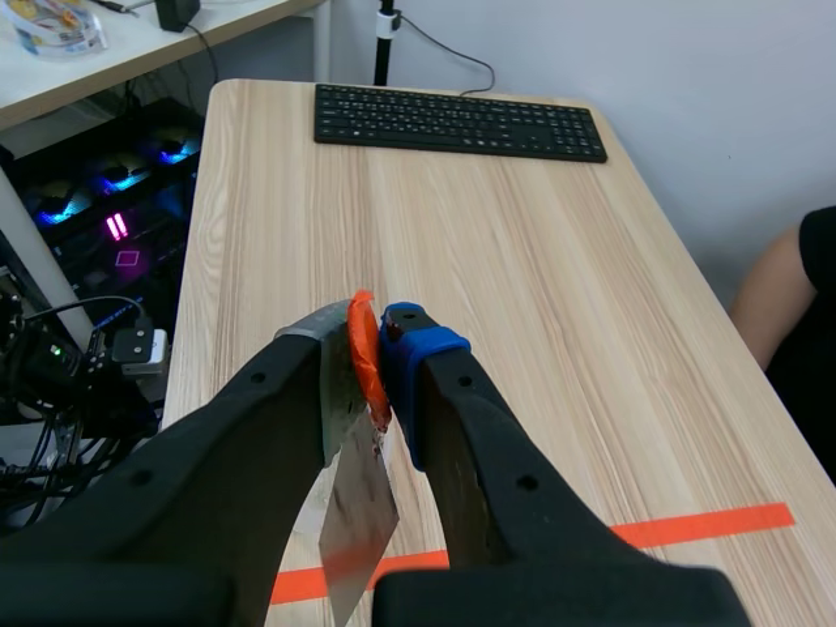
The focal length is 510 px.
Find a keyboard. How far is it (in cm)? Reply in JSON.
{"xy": [355, 116], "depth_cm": 68.5}
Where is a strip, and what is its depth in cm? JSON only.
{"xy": [303, 584], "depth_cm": 36.0}
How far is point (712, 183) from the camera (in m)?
0.792
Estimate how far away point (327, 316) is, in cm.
11.7
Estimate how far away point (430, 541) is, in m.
0.393
